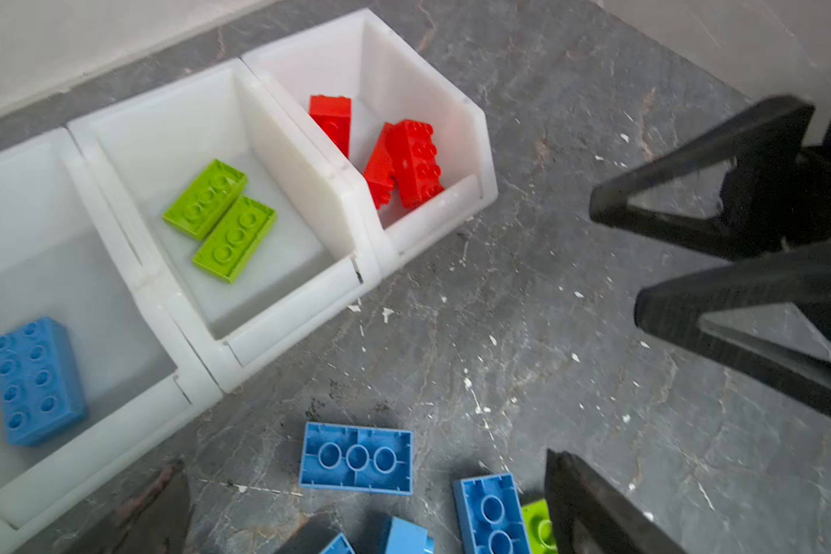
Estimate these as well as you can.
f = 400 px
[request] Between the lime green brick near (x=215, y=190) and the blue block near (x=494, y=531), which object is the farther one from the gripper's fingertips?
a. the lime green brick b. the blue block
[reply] a
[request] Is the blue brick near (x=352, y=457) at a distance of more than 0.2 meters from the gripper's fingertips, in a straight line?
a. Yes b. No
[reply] b
